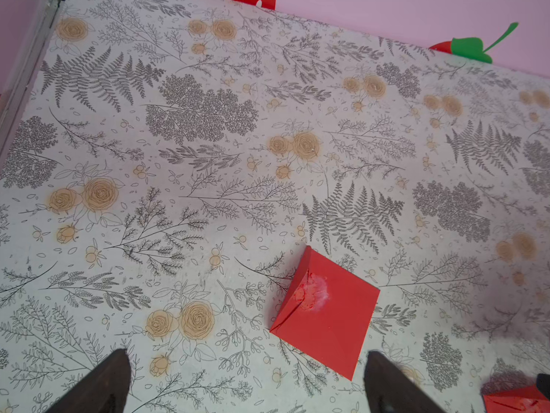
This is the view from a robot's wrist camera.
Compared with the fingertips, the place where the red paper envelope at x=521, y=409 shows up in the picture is lower.
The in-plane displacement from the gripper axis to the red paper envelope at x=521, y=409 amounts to 310 millimetres to the right and 223 millimetres down.
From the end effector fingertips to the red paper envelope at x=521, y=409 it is 395 millimetres.
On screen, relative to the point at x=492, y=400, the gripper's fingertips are higher.
